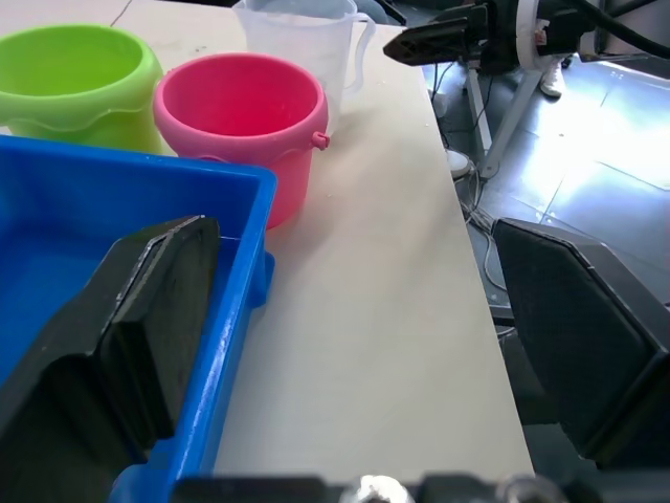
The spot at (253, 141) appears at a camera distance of 249 mm.
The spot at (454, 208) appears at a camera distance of 367 mm.
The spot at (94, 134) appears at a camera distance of 268 mm.
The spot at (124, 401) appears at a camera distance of 61 mm.
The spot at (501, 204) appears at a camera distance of 1463 mm.
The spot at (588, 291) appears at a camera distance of 67 mm.
